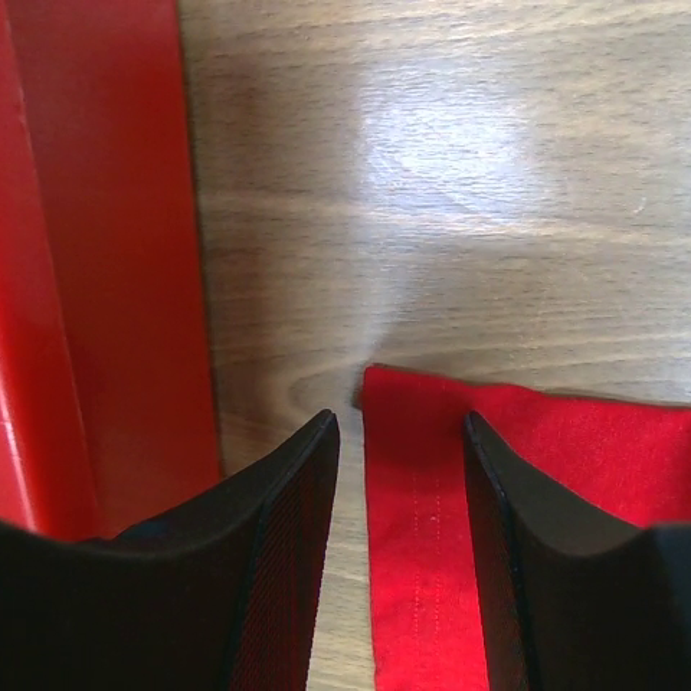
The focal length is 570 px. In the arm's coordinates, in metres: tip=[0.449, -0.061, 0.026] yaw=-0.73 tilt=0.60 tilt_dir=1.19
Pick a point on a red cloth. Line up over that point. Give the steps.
Red cloth: at (652, 464)
Where the gripper would land: (403, 413)
Offset right in the picture ≈ 0.065 m
Offset up in the picture ≈ -0.009 m
Picture right, in the arm's axes = (cos(yaw), sin(yaw)) = (cos(-0.73), sin(-0.73)) = (0.745, -0.667)
Picture up, in the arm's axes = (-sin(yaw), cos(yaw)) = (0.667, 0.745)
Move = offset right × picture right + offset up × picture up = 0.065 × (0.745, -0.667) + (-0.009) × (0.667, 0.745) = (0.042, -0.050) m
Target = tip + move = (0.449, -0.061) + (0.042, -0.050) = (0.491, -0.111) m
Distance to move = √(0.042² + (-0.050)²) = 0.065 m
Lined up already (within 0.02 m)? 0.065 ≥ 0.02, so no
